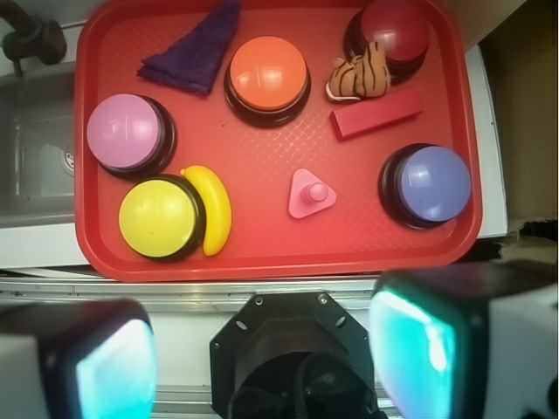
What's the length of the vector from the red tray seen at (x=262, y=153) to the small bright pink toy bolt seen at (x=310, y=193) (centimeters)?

8.1 cm

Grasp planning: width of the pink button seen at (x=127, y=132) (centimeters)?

7.4 cm

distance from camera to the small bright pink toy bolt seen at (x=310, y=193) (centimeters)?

24.0 cm

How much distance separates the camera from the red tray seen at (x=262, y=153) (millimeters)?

294 mm

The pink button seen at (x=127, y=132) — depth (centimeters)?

26.0 cm

